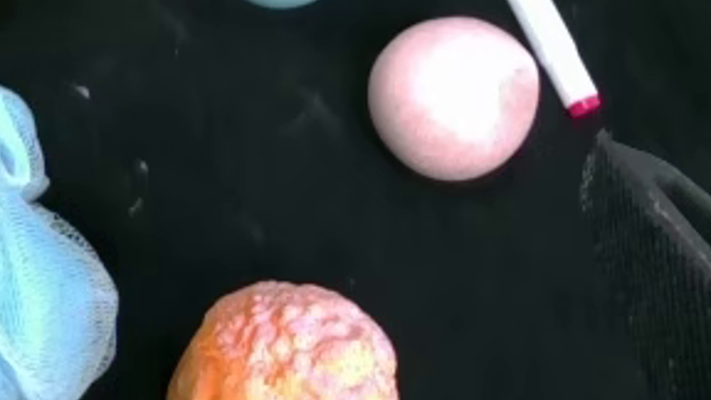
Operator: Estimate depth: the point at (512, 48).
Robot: 0.325 m.
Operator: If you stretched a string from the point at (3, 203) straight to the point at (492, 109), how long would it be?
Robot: 0.196 m.
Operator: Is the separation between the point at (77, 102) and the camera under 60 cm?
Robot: Yes.
